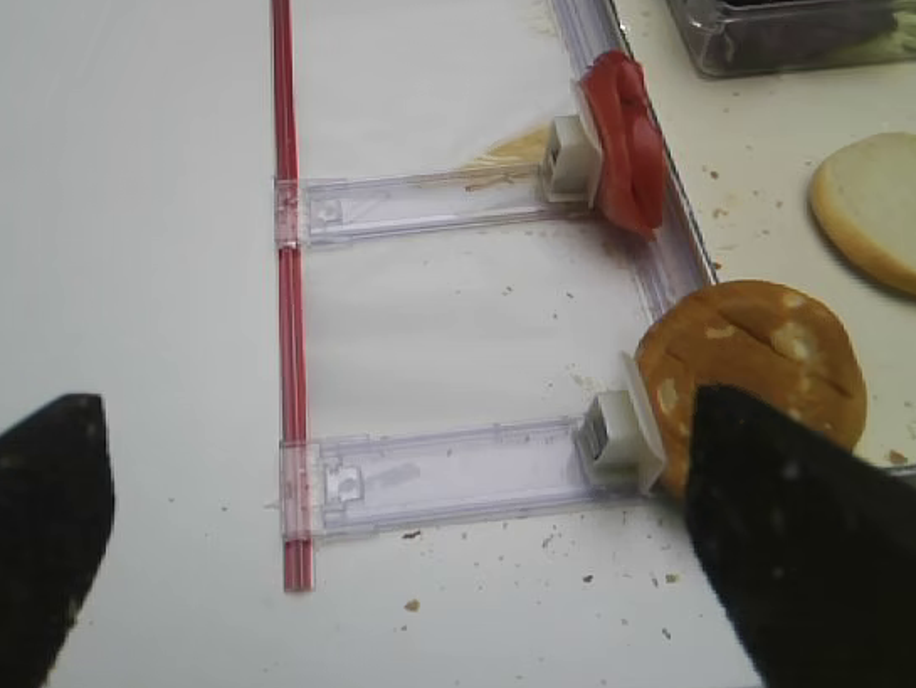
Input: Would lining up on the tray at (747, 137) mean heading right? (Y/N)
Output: Y
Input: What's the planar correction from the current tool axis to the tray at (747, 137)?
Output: 18.2 cm to the right and 2.7 cm down
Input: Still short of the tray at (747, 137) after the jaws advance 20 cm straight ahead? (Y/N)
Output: Y
